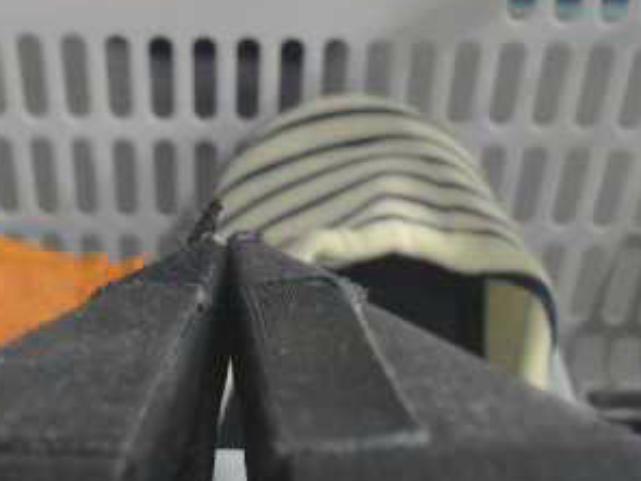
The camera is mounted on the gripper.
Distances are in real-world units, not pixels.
[INFO] spatial distance point [590, 362] to point [466, 217]: 17cm
[INFO] dist point [468, 217] to point [29, 9]: 15cm
[INFO] depth order point [29, 9] vs point [590, 362] - farther: point [590, 362]
[INFO] point [466, 217] distance from viewpoint: 42cm
